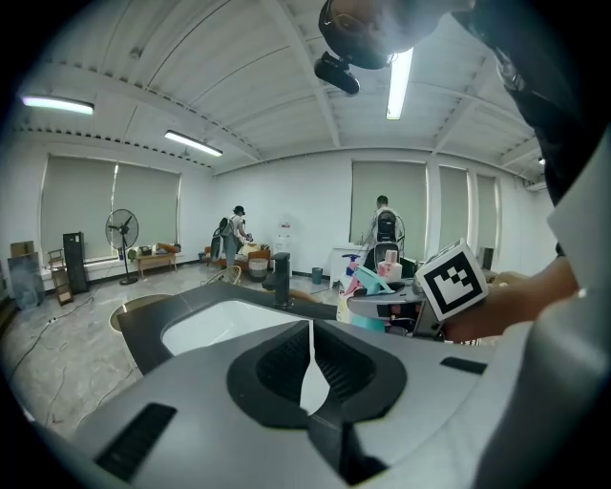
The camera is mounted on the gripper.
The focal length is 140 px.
From the lens, point (427, 235) is about 2.29m away.
The direct distance between point (305, 230) and point (310, 284) works out to 1.12m.
In this image, the depth of point (305, 230) is roughly 3.04m.
From the viewpoint of this photo, point (367, 128) is 2.03m away.
Out of point (336, 167) and point (202, 195), the one further from the camera is point (202, 195).
Point (336, 167) and point (427, 235) are 2.23m apart.
Point (310, 284) is at a depth of 2.65m.
